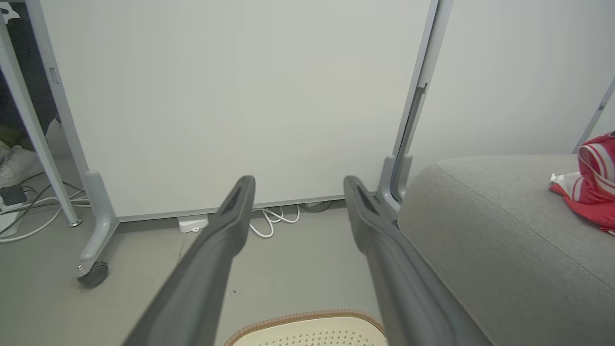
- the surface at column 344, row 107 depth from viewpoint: 742 millimeters
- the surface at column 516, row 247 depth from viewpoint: 387 millimeters
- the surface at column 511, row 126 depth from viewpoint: 974 millimeters
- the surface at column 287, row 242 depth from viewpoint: 769 millimeters
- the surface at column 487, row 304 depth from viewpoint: 424 millimeters
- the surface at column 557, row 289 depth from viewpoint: 324 millimeters
